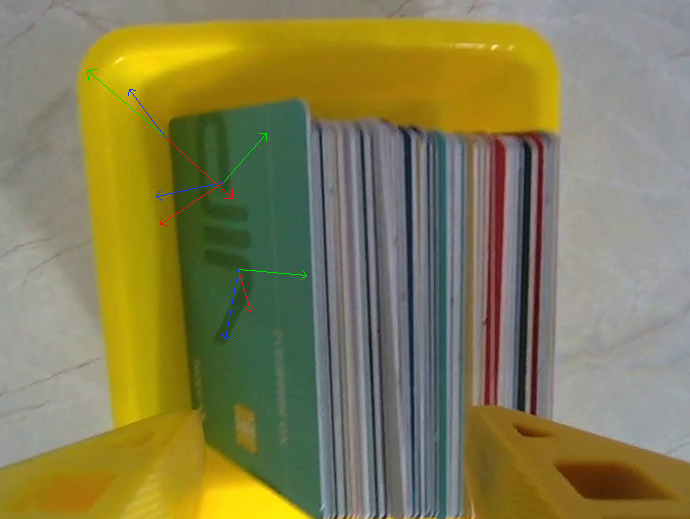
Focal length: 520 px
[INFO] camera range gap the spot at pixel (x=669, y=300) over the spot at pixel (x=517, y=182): 6.3 centimetres
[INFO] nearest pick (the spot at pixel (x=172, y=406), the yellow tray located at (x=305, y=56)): the yellow tray located at (x=305, y=56)
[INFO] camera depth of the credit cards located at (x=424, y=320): 10.3 centimetres
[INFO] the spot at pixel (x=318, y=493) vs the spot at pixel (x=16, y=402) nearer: the spot at pixel (x=318, y=493)
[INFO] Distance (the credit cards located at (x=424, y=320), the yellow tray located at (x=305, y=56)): 5.7 centimetres
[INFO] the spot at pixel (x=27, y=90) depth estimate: 12.6 centimetres
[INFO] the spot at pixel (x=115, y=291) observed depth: 10.1 centimetres
